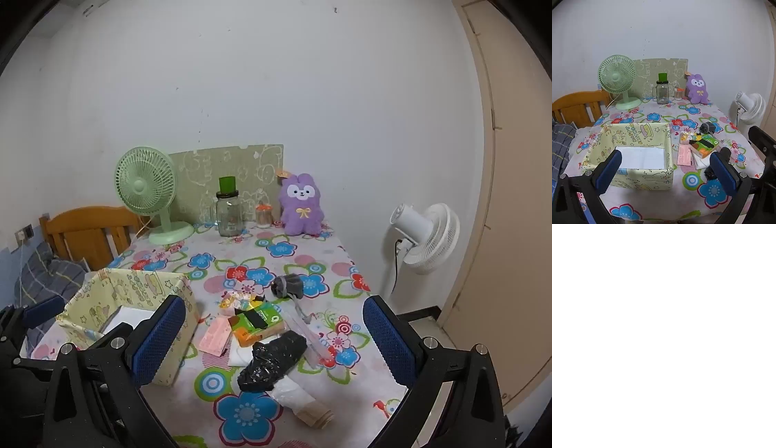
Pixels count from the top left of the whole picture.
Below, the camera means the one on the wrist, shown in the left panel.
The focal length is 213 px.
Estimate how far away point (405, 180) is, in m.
0.746
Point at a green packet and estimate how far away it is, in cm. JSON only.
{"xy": [257, 324], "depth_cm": 28.3}
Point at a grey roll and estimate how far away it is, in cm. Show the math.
Position in the image: (287, 286)
Opposite edges: (285, 275), (289, 298)
Size in the image = sqrt((289 - 285)^2 + (298 - 275)^2) = 23 px
Actual size: about 4.5 cm
Distance = focal length * actual size / size in the image = 213 * 4.5 / 23 = 41.7 cm
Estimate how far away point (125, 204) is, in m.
0.552
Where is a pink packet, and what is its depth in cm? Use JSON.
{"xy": [216, 334], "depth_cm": 30.2}
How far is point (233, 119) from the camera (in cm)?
65.8
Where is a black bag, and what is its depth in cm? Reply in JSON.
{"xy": [272, 359], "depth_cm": 22.4}
